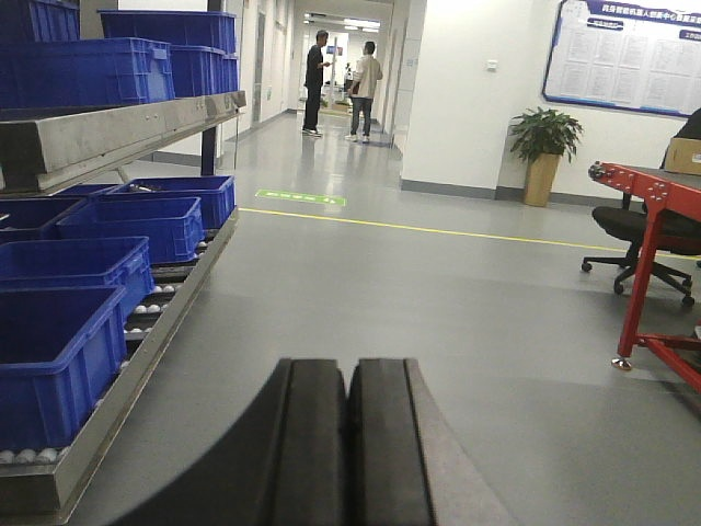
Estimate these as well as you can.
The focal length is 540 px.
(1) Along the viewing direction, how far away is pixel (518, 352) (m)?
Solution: About 2.216 metres.
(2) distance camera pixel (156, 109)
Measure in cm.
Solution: It's 118.0 centimetres away.
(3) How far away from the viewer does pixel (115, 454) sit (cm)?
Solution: Its depth is about 141.6 centimetres.
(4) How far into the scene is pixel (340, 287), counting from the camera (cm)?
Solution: Roughly 265.9 centimetres from the viewpoint.
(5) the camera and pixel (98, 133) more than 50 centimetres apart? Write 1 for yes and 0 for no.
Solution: 1
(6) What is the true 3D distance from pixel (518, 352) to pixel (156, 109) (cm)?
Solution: I get 170.7 centimetres.
